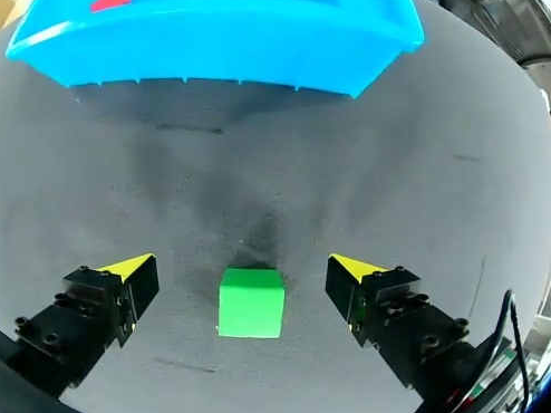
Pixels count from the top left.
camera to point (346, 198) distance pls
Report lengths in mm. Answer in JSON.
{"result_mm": 131}
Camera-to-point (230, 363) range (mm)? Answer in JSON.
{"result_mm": 129}
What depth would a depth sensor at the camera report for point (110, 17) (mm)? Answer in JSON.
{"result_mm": 51}
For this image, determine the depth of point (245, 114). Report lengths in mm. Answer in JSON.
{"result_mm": 124}
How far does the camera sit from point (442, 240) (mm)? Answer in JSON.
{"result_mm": 139}
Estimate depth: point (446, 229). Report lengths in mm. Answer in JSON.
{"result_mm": 139}
